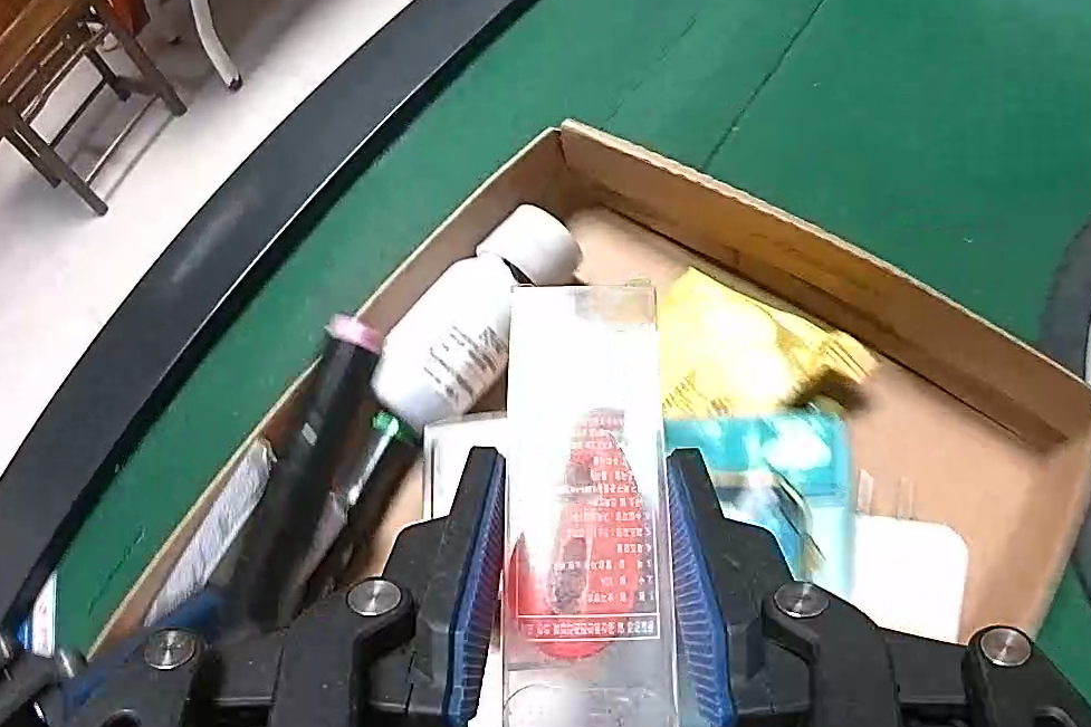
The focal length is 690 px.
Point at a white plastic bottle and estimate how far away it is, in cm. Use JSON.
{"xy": [449, 347], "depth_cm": 19.8}
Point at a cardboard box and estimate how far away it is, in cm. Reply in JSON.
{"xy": [969, 433], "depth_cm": 18.9}
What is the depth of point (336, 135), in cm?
30.4
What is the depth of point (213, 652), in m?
0.069
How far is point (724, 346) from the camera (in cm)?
19.1
